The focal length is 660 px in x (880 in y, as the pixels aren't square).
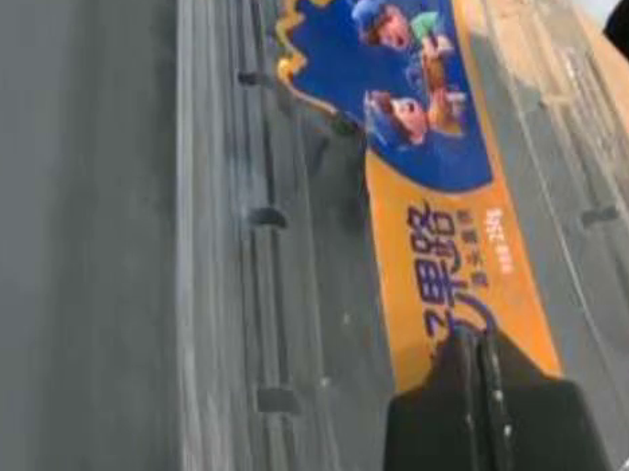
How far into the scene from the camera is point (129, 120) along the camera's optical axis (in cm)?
18.1

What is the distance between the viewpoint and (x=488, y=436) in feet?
0.371

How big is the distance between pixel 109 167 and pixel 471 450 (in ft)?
0.339

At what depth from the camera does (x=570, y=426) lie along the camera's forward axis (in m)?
0.111

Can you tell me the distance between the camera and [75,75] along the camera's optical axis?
17.8 centimetres

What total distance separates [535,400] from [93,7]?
0.477 feet

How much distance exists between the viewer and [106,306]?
5.77 inches

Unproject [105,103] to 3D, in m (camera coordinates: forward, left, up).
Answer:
(0.179, 0.052, 0.024)

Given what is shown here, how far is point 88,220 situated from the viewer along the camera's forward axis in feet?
0.512

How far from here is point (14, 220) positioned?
0.146m

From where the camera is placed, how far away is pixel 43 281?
14.2 cm

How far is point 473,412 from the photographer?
0.118 metres

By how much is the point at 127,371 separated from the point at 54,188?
37mm

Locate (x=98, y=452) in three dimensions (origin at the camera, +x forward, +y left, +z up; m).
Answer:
(0.128, 0.040, -0.031)

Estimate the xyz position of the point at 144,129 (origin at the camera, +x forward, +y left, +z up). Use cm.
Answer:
(18.2, 4.3, 2.0)
